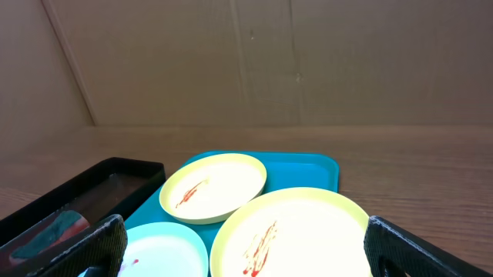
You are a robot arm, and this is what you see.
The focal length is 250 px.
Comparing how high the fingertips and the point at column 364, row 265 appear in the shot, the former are higher.
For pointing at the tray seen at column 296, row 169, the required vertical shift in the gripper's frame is down.
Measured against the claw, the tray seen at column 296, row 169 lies right.
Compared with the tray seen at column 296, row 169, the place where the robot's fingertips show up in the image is lower.
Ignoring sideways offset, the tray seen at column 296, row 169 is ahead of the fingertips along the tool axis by 12.3 in.
